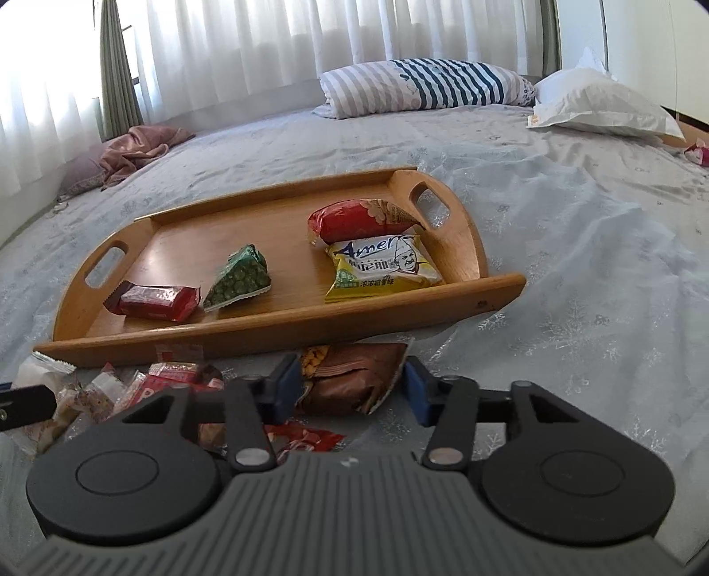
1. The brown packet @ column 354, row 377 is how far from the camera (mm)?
About 132 mm
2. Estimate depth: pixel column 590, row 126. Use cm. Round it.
About 66 cm
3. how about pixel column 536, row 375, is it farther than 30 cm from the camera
No
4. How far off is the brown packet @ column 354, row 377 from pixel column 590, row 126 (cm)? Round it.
About 96 cm
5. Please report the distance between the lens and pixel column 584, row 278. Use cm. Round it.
About 20 cm
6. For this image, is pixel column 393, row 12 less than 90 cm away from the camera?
No
